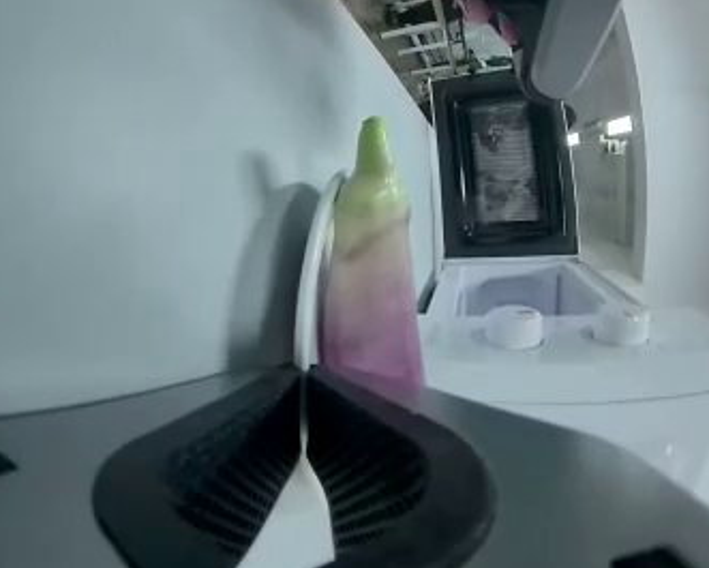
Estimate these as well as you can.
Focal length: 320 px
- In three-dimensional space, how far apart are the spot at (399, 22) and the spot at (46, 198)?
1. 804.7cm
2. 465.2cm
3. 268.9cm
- 2
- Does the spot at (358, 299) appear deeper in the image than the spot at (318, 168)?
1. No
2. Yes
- 1
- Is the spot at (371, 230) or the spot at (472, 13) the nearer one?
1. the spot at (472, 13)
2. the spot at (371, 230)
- 2
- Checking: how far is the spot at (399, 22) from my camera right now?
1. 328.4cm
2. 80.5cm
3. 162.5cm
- 1
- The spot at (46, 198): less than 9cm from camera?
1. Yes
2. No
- 1
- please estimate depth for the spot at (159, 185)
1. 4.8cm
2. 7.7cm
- 2
